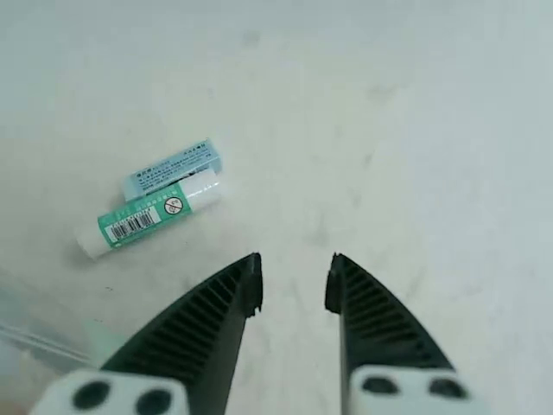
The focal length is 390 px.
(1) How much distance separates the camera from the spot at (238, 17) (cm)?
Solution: The distance from the camera to the spot at (238, 17) is 33.2 cm.
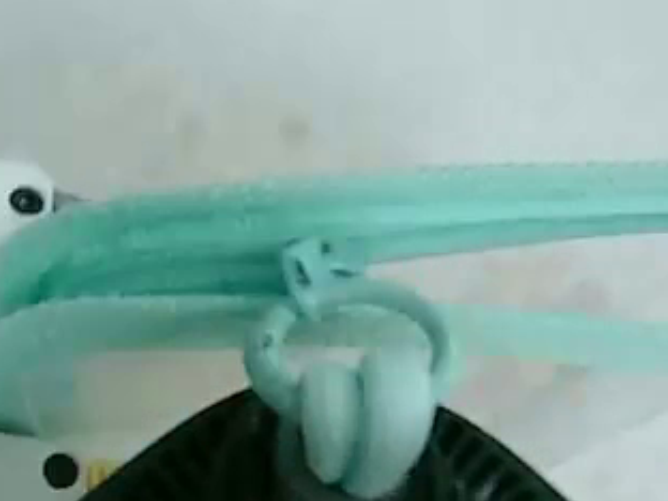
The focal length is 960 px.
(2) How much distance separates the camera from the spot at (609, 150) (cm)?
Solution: The distance from the camera to the spot at (609, 150) is 40.3 cm.
